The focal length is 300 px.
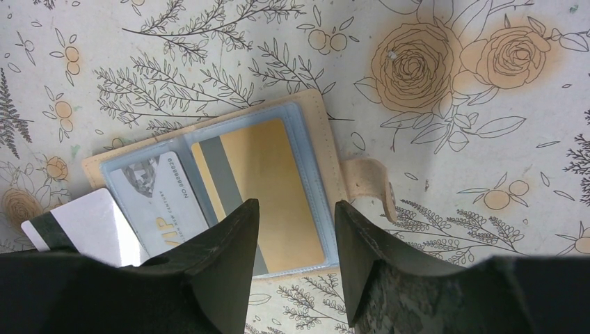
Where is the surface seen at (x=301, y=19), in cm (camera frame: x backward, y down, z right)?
(-14.6, -7.4, 0.2)

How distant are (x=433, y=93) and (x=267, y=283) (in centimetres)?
14.7

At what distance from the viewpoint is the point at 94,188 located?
19.7 centimetres

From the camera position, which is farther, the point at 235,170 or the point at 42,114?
the point at 42,114

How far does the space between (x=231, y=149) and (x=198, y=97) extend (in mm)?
37

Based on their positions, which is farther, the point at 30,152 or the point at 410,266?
the point at 30,152

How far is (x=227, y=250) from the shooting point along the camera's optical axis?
86 mm

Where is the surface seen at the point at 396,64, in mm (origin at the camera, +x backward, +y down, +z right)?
(-142, -50, 47)

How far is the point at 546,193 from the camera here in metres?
0.14

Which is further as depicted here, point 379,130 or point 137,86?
point 137,86

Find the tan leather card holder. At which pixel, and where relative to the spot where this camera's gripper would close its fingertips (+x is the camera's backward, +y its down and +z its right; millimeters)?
(316, 133), offset (-8, -38, 11)

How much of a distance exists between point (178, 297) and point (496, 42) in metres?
0.15

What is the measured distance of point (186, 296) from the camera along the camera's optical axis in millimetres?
55

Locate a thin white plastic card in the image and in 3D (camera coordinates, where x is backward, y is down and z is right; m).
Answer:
(87,219), at (-0.185, 0.030, -0.130)

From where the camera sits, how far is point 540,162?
140 mm

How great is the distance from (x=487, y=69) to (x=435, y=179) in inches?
2.18

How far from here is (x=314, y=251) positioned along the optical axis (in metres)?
0.17

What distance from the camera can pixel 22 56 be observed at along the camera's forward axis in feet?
0.62

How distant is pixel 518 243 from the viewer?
15.2 cm
